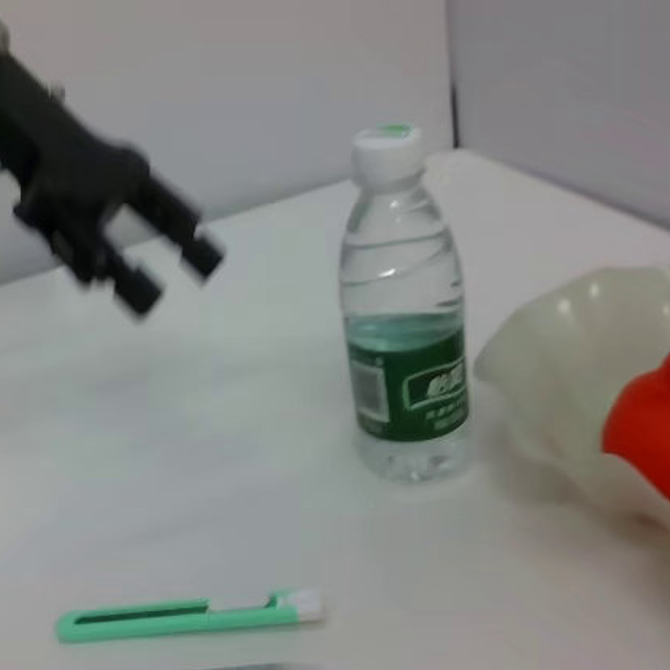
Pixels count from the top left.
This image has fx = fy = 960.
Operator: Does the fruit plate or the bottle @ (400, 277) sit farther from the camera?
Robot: The fruit plate.
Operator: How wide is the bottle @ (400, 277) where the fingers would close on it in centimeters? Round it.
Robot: 6 cm.
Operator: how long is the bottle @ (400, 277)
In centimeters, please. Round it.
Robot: 18 cm.
